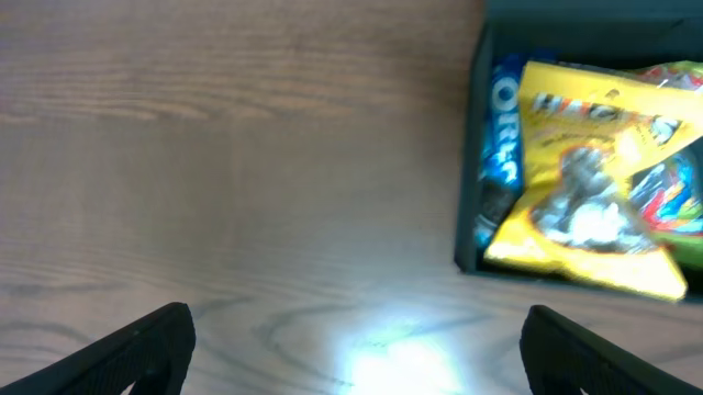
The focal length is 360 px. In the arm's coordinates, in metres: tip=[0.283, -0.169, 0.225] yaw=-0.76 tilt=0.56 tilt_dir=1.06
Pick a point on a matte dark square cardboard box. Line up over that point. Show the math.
Matte dark square cardboard box: pixel (623, 34)
Where the gripper would land: (392, 257)
Error right in the image: about 0.163 m
Error up in the image: about 0.161 m
Image right, in the arm's axes = (cos(yaw), sin(yaw)) = (cos(-0.76), sin(-0.76)) = (0.725, -0.689)
Image up, in the arm's axes = (-sin(yaw), cos(yaw)) = (0.689, 0.725)
Move = error right * image right + error up * image up = 0.163 * (0.725, -0.689) + 0.161 * (0.689, 0.725) = (0.229, 0.004) m
Goal = tip + move = (0.283, -0.169) + (0.229, 0.004) = (0.512, -0.165) m
Distance to move = sqrt(0.229^2 + 0.004^2) = 0.229 m
Lined up before moving (within 0.02 m)? 0.229 >= 0.02, so no
